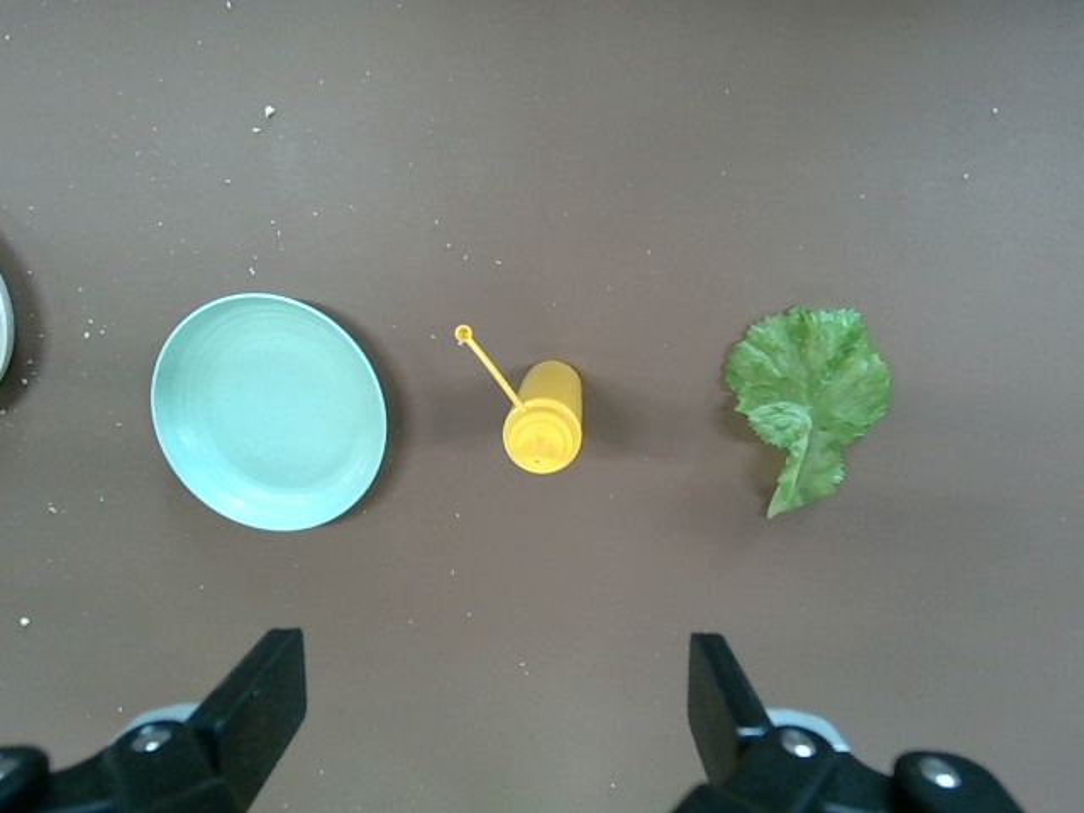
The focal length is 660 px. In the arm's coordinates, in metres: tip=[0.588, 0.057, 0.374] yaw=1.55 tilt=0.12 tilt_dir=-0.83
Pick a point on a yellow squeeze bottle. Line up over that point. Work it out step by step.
Yellow squeeze bottle: pixel (542, 419)
Going straight down, the gripper lands at: (558, 433)
Offset right in the image ≈ -0.009 m
Offset up in the image ≈ 0.009 m
Image right, in the arm's axes = (cos(yaw), sin(yaw)) = (cos(1.55), sin(1.55)) = (0.021, 1.000)
Image up, in the arm's axes = (-sin(yaw), cos(yaw)) = (-1.000, 0.021)
Move = offset right × image right + offset up × image up = -0.009 × (0.021, 1.000) + 0.009 × (-1.000, 0.021) = (-0.009, -0.009) m
Target = tip + move = (0.588, 0.057) + (-0.009, -0.009) = (0.579, 0.048) m
Distance to move = √((-0.009)² + (-0.009)²) = 0.013 m
Lined up before the move (within 0.02 m)? 0.013 < 0.02, so yes
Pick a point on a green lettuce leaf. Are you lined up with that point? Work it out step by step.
Green lettuce leaf: pixel (812, 398)
Going straight down, the gripper lands at: (558, 433)
Offset right in the image ≈ 0.189 m
Offset up in the image ≈ -0.004 m
Image right, in the arm's axes = (cos(yaw), sin(yaw)) = (cos(1.55), sin(1.55)) = (0.021, 1.000)
Image up, in the arm's axes = (-sin(yaw), cos(yaw)) = (-1.000, 0.021)
Move = offset right × image right + offset up × image up = 0.189 × (0.021, 1.000) + (-0.004) × (-1.000, 0.021) = (0.008, 0.189) m
Target = tip + move = (0.588, 0.057) + (0.008, 0.189) = (0.596, 0.246) m
Distance to move = √(0.008² + 0.189²) = 0.189 m
Lined up (within 0.02 m)? 0.189 ≥ 0.02, so no
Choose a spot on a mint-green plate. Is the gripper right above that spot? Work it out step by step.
Mint-green plate: pixel (268, 412)
Going straight down, the gripper lands at: (558, 433)
Offset right in the image ≈ -0.253 m
Offset up in the image ≈ -0.017 m, after correcting for the viewing angle (in raw pixels, the point is above the landing spot)
Image right, in the arm's axes = (cos(yaw), sin(yaw)) = (cos(1.55), sin(1.55)) = (0.021, 1.000)
Image up, in the arm's axes = (-sin(yaw), cos(yaw)) = (-1.000, 0.021)
Move = offset right × image right + offset up × image up = -0.253 × (0.021, 1.000) + (-0.017) × (-1.000, 0.021) = (0.012, -0.253) m
Target = tip + move = (0.588, 0.057) + (0.012, -0.253) = (0.600, -0.196) m
Distance to move = √(0.012² + (-0.253)²) = 0.253 m
Lined up (within 0.02 m)? 0.253 ≥ 0.02, so no
